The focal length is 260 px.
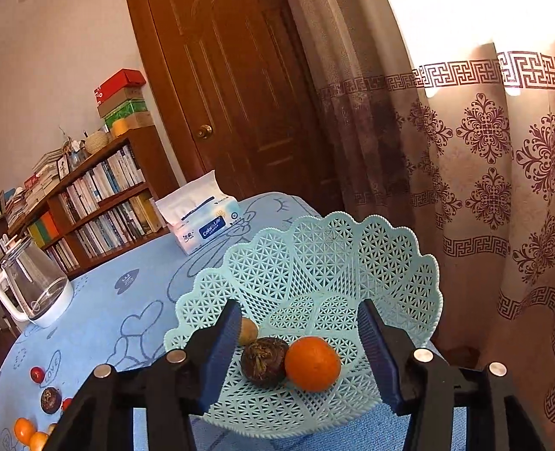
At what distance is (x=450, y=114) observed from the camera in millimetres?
405

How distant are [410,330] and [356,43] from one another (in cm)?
84.5

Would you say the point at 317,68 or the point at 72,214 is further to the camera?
the point at 72,214

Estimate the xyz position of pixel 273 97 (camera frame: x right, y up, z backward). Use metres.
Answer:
(-0.031, 0.626, -1.180)

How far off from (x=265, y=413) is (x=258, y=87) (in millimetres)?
1300

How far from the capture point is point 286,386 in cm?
17.1

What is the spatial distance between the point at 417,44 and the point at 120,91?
1.259 metres

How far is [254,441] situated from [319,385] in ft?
0.218

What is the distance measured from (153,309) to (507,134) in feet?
2.250

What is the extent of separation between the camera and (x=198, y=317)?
0.226 meters

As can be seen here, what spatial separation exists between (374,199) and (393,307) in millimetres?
768

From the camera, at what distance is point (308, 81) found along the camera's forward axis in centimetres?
113.6

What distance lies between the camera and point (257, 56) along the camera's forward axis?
109.5 centimetres

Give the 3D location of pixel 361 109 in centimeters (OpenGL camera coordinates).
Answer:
(26.1, 37.8, -75.9)

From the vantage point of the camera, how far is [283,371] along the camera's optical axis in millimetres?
169

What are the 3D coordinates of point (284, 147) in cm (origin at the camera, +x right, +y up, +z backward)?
(3.0, 38.8, -128.1)

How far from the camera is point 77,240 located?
135.7 centimetres

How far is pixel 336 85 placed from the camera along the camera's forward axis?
31.00 inches

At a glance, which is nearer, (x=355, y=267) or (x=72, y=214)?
(x=355, y=267)

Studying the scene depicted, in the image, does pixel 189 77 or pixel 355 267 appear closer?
pixel 355 267

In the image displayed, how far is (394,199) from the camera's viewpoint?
87.0 cm

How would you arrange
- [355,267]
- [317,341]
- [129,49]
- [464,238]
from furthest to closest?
1. [129,49]
2. [464,238]
3. [355,267]
4. [317,341]

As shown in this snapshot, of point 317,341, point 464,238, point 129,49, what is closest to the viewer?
point 317,341
